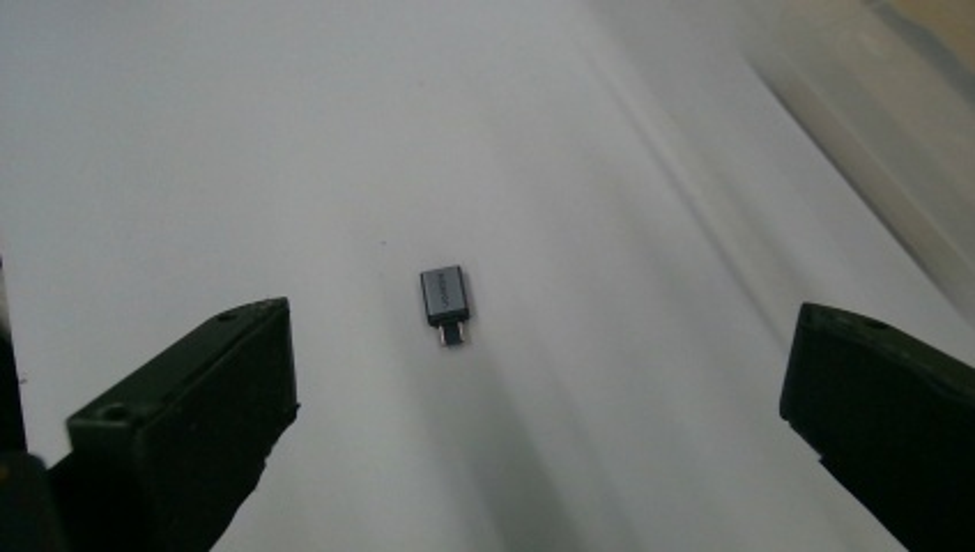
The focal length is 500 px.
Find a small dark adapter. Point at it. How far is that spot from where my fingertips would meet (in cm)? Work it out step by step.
Where the fingertips would meet: at (526, 304), depth ≈ 11.2 cm
Small dark adapter: at (442, 281), depth ≈ 17.3 cm
Ahead = object depth − fingertip depth = 17.3 − 11.2 = 6.1 cm
Right of the fingertips ≈ -2.4 cm
Down from the fingertips ≈ -0.4 cm
Distance = √(ahead² + right² + down²) = √(6.1² + (-2.4)² + (-0.4)²) = 6.6 cm
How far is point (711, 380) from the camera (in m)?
0.16
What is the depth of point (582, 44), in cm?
21.4
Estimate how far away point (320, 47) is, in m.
0.22
